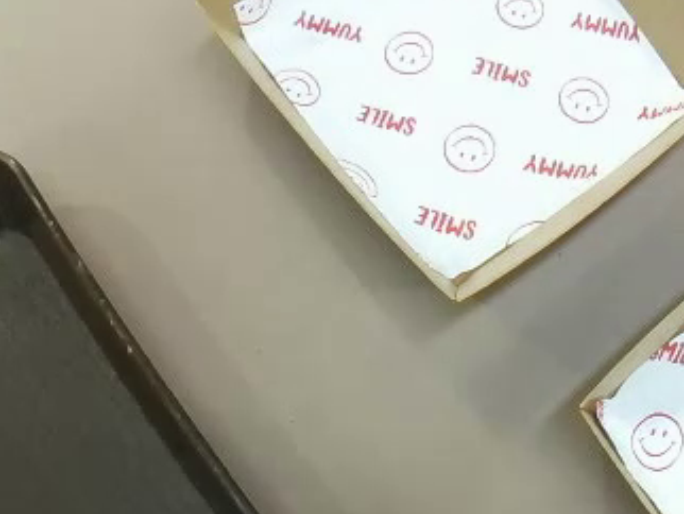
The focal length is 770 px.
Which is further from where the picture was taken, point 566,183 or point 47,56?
point 47,56

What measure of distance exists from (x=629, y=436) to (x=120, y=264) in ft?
0.605

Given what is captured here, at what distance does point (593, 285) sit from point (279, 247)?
0.106 m

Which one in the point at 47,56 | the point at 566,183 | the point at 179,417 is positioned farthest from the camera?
the point at 47,56

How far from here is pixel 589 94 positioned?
0.848 feet

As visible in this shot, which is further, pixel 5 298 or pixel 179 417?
pixel 5 298

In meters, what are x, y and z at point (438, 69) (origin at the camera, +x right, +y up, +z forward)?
(0.034, 0.068, 0.269)

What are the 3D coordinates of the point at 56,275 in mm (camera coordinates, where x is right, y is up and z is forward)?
(-104, -5, 267)

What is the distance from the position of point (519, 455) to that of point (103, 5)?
0.239 m

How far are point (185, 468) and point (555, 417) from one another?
0.121 metres

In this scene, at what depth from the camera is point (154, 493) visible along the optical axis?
242mm

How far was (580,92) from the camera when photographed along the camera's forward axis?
0.259 metres

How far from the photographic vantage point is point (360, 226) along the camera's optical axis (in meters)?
0.259

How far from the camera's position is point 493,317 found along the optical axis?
245 mm

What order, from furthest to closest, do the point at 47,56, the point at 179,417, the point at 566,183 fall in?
the point at 47,56 → the point at 566,183 → the point at 179,417

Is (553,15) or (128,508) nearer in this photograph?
(128,508)

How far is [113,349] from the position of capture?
0.255m

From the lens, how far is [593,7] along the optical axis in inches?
10.51

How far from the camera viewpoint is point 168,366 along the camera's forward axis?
0.841 feet

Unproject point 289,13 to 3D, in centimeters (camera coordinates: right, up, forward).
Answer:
(-2.0, 9.2, 28.1)

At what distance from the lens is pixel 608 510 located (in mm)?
224

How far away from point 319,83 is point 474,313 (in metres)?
0.099
